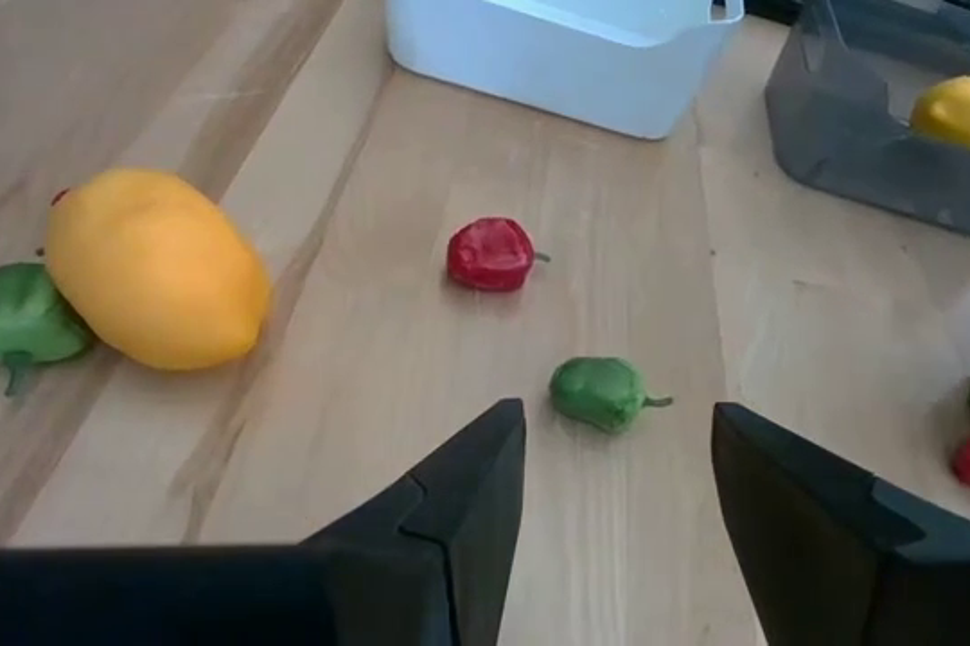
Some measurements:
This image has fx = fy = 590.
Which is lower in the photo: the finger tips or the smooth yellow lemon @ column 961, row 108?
the finger tips
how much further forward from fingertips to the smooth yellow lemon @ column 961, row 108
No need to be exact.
roughly 11 in
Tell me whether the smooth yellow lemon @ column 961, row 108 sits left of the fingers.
no
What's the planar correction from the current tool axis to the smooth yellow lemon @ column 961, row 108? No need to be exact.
right 9 in / up 2 in
